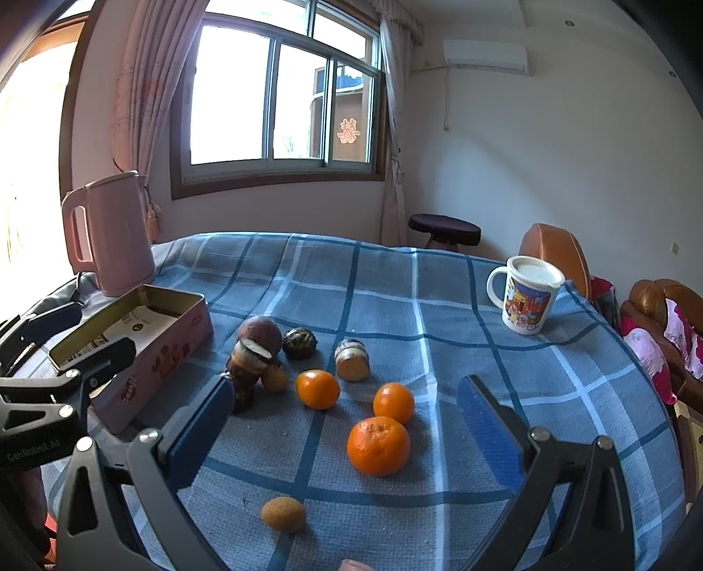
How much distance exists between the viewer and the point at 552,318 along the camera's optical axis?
0.343 m

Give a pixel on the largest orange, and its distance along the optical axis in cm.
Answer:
(378,446), 16.3 cm

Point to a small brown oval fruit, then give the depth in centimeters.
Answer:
(284,513), 12.3 centimeters

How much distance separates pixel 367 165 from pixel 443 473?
240.5 cm

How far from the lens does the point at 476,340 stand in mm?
331

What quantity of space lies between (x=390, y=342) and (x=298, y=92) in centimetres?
183.8

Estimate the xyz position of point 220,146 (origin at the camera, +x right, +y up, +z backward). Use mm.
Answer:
(-664, 833, -1176)

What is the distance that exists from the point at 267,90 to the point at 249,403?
1700 mm

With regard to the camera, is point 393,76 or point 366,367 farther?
point 393,76

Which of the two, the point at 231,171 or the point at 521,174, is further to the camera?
the point at 521,174

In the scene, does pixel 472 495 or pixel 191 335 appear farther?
pixel 191 335

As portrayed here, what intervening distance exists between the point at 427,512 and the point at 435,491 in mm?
19

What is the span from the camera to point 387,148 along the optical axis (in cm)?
217.8

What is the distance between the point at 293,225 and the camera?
1688 millimetres

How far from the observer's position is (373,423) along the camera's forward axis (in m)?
0.181

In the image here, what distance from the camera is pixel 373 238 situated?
2.508 meters

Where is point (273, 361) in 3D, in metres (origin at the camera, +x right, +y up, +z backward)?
(-0.071, -0.062, -0.263)

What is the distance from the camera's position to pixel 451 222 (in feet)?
6.878

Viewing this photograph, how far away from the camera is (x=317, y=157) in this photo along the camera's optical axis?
176.7cm
